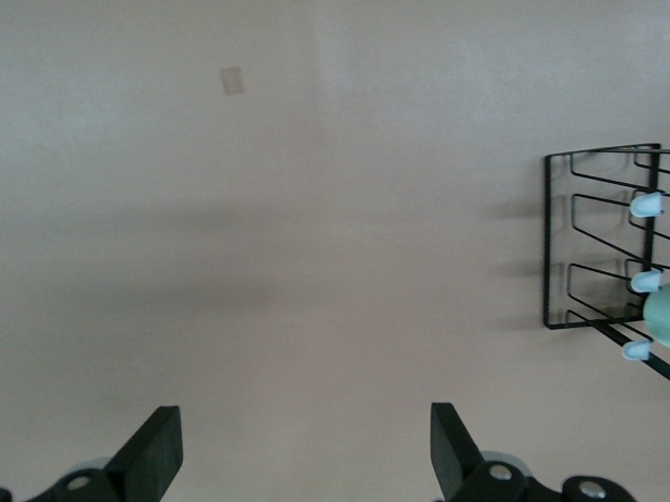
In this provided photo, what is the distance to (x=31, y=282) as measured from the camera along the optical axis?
1.785ft

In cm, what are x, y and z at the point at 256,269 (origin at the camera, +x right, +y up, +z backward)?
(-10.0, -2.4, -53.7)

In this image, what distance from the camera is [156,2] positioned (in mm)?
463

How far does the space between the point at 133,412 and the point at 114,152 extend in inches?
14.02

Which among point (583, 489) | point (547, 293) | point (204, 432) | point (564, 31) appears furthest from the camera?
point (204, 432)

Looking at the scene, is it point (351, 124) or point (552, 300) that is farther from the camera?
point (552, 300)

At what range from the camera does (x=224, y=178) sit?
1.672 feet

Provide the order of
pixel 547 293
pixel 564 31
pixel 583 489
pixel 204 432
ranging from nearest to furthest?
pixel 583 489 → pixel 564 31 → pixel 547 293 → pixel 204 432

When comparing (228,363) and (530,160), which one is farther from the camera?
(228,363)

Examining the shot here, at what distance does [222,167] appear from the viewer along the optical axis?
506 mm

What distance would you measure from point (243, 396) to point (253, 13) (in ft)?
1.58

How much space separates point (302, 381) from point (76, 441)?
1.124 ft

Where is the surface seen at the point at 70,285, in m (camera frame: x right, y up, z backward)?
(-0.344, -0.045, -0.544)

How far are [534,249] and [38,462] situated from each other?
0.76 m

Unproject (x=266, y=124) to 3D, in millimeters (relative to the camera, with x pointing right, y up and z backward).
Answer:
(-80, 148, -494)

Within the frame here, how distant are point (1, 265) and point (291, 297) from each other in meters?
0.38

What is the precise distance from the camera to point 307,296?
0.55 meters

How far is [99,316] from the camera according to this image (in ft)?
1.82

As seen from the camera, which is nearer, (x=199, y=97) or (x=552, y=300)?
(x=199, y=97)

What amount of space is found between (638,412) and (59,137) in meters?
0.84

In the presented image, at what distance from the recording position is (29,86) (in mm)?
486

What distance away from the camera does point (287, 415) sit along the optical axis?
589 mm

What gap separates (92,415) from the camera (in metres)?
0.59
